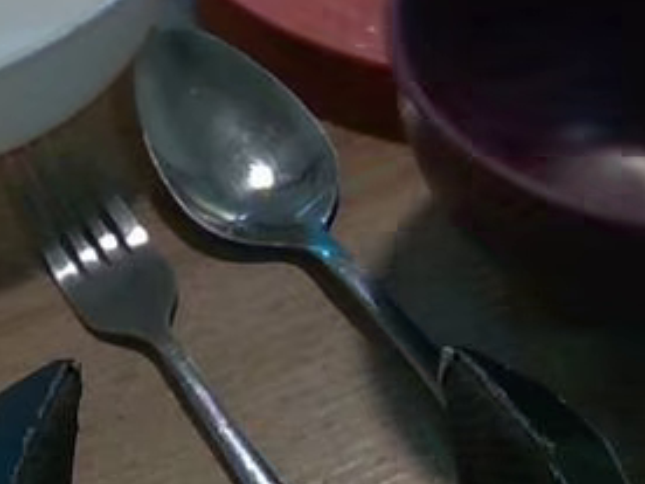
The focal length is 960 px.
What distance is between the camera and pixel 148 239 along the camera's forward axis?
0.216 metres

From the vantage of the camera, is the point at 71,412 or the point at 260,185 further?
the point at 260,185

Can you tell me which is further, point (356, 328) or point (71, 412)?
point (356, 328)

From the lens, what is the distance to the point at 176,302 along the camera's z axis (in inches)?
8.21

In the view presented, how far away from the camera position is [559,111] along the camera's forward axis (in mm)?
212

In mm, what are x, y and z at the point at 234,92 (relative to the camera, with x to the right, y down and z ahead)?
(-22, -36, 232)

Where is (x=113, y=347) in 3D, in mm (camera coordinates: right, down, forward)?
(-45, 23, 201)

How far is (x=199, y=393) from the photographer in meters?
0.189

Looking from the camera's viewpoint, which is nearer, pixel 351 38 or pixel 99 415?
pixel 99 415

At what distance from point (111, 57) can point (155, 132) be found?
2.1cm

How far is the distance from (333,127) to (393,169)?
0.021 m

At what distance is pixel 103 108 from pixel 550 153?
0.111 m

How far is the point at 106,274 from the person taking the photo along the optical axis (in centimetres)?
21.0

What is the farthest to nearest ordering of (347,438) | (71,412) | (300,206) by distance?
(300,206)
(347,438)
(71,412)

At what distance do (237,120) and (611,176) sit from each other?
84mm

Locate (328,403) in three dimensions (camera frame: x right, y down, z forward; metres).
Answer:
(0.001, 0.033, 0.193)

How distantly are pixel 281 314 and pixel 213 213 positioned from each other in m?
0.029

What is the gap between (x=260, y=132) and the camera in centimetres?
22.7

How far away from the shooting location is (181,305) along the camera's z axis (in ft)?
0.686

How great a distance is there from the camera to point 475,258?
216 millimetres

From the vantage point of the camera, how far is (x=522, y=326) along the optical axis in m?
0.205

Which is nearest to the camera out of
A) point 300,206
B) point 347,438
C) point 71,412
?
point 71,412

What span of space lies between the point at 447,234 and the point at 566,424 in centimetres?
13.4
